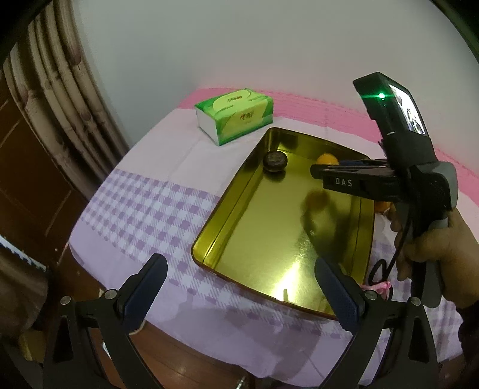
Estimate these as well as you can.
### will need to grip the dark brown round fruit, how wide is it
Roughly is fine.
About 0.04 metres, judging by the image.

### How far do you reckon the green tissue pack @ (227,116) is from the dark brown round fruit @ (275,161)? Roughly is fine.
It comes to 0.12 metres.

